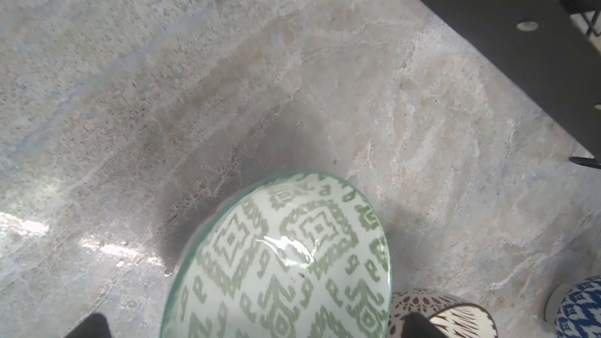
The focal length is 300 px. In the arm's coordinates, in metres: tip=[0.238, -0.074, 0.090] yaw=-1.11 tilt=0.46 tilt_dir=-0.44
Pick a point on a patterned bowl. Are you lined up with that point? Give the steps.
Patterned bowl: pixel (465, 322)
Where the gripper would land: (200, 226)
Offset right in the picture ~ 0.164 m
Offset up in the picture ~ -0.069 m
Picture right, in the arm's axes = (cos(yaw), sin(yaw)) = (cos(-1.11), sin(-1.11)) = (0.445, -0.896)
Picture up, in the arm's axes = (-sin(yaw), cos(yaw)) = (0.896, 0.445)
Move = offset right * picture right + offset up * picture up = 0.164 * (0.445, -0.896) + (-0.069) * (0.896, 0.445) = (0.011, -0.178) m
Goal = tip + move = (0.238, -0.074) + (0.011, -0.178) = (0.249, -0.252) m
Length of the move = sqrt(0.011**2 + (-0.178)**2) = 0.178 m
Lined up (within 0.02 m)? 0.178 >= 0.02, so no
